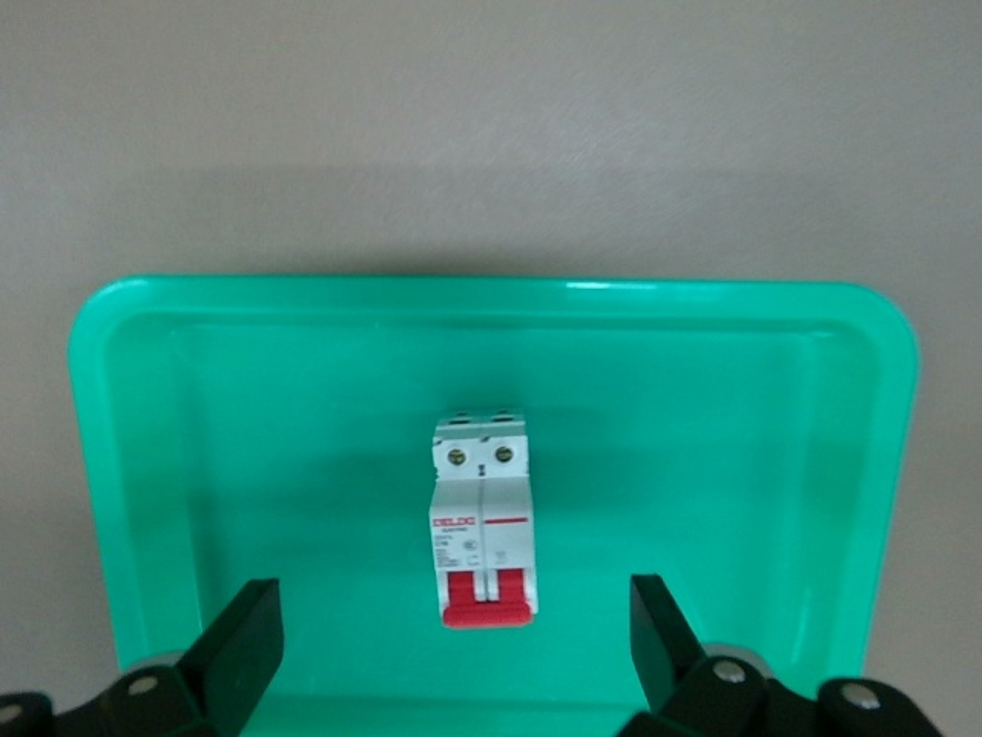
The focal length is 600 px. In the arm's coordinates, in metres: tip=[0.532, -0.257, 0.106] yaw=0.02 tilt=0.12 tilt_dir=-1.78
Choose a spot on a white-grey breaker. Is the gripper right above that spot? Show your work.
White-grey breaker: pixel (487, 519)
Spot straight below the gripper: (467, 504)
Gap right in the picture ≈ 0.007 m
Gap up in the picture ≈ -0.004 m
Picture right, in the arm's axes = (cos(yaw), sin(yaw)) = (cos(0.02), sin(0.02)) = (1.000, 0.020)
Picture up, in the arm's axes = (-sin(yaw), cos(yaw)) = (-0.020, 1.000)
Move = gap right × picture right + gap up × picture up = 0.007 × (1.000, 0.020) + (-0.004) × (-0.020, 1.000) = (0.007, -0.004) m
New position = tip + move = (0.532, -0.257) + (0.007, -0.004) = (0.539, -0.261) m
Distance to move = √(0.007² + (-0.004)²) = 0.008 m
Lined up (within 0.02 m)? 0.008 < 0.02, so yes
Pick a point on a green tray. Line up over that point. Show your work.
Green tray: pixel (691, 432)
Spot straight below the gripper: (467, 504)
Gap right in the picture ≈ 0.096 m
Gap up in the picture ≈ 0.007 m
Picture right, in the arm's axes = (cos(yaw), sin(yaw)) = (cos(0.02), sin(0.02)) = (1.000, 0.020)
Picture up, in the arm's axes = (-sin(yaw), cos(yaw)) = (-0.020, 1.000)
Move = gap right × picture right + gap up × picture up = 0.096 × (1.000, 0.020) + 0.007 × (-0.020, 1.000) = (0.096, 0.009) m
New position = tip + move = (0.532, -0.257) + (0.096, 0.009) = (0.628, -0.248) m
Distance to move = √(0.096² + 0.009²) = 0.096 m
Already lined up (within 0.02 m)? 0.096 ≥ 0.02, so no
